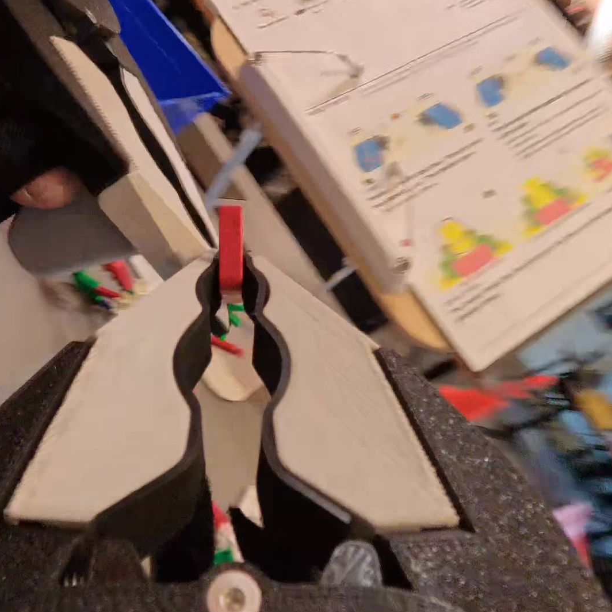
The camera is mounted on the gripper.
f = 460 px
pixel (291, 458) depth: 7 centimeters
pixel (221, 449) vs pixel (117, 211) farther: pixel (221, 449)
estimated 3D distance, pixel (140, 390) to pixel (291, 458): 3 centimeters
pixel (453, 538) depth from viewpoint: 7 centimeters
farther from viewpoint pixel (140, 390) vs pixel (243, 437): pixel (243, 437)
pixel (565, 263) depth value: 39 centimeters
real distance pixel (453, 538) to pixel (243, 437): 33 centimeters
